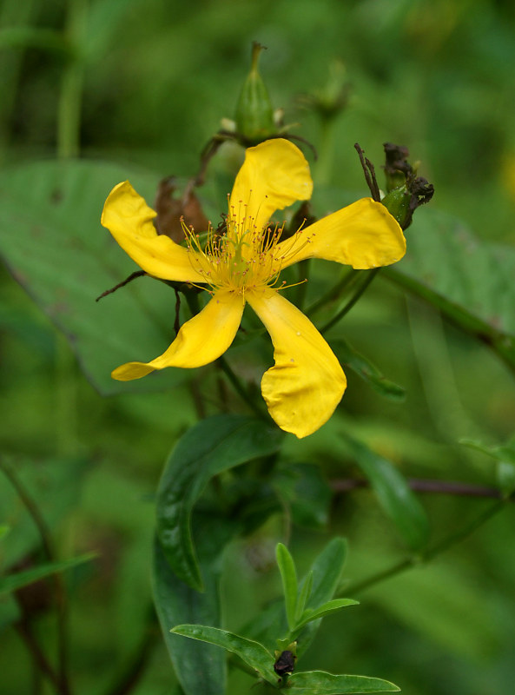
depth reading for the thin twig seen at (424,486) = 0.243 meters
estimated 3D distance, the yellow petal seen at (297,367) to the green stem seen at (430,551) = 0.058 meters
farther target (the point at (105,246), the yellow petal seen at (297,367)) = The point at (105,246)
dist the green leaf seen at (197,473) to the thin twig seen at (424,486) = 0.061 meters
